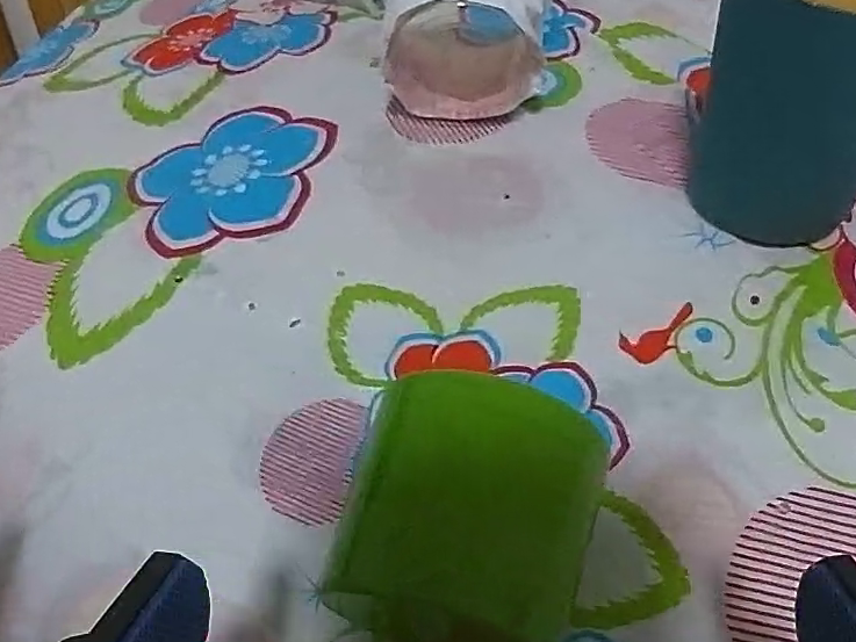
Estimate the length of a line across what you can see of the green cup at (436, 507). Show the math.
Real span ≈ 4.6 cm
Endpoints: (352, 487), (586, 545)
Span in the image = √((586 - 352)² + (545 - 487)²) = 241 px
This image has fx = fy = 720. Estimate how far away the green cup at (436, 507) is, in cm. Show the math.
Depth = focal length × real span / span in the image = 720 × 4.6 / 241 = 13.7 cm
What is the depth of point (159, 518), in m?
0.17
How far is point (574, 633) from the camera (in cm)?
15.6
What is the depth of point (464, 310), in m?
0.22
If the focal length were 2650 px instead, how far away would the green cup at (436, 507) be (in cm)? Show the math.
Depth = focal length × real span / span in the image = 2650 × 4.6 / 241 = 50.6 cm
